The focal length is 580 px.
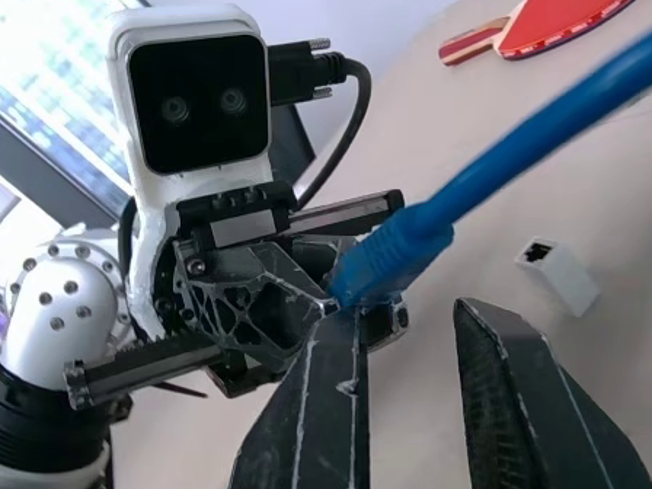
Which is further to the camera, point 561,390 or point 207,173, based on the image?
point 207,173

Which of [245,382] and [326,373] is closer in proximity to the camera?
[326,373]

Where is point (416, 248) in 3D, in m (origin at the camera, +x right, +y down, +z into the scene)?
(0.014, 0.001, 0.087)

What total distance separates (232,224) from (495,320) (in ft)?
0.384

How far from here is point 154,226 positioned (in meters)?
0.194

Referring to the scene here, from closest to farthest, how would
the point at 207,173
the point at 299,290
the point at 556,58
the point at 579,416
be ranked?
the point at 579,416
the point at 299,290
the point at 207,173
the point at 556,58

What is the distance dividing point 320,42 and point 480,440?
16.7cm

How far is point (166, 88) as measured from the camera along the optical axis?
17.7 centimetres

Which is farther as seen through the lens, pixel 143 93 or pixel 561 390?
pixel 143 93

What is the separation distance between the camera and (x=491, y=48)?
57.4cm

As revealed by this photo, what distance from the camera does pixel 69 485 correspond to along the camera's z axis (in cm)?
27.2

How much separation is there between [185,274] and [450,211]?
115mm

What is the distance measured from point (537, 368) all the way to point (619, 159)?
0.889 feet

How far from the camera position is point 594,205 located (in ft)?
0.943

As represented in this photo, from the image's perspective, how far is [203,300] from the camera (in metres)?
0.177

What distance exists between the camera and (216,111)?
0.609 feet

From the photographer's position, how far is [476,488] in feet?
0.256

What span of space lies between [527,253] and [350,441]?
0.211 meters

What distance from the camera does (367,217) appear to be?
0.197 meters

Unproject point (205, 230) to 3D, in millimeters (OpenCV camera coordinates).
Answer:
(-37, -4, 181)

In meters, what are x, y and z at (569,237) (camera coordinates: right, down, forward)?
(0.122, -0.003, 0.284)

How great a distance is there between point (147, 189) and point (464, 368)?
13.5 cm

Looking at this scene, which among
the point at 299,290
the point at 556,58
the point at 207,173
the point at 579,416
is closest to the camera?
the point at 579,416
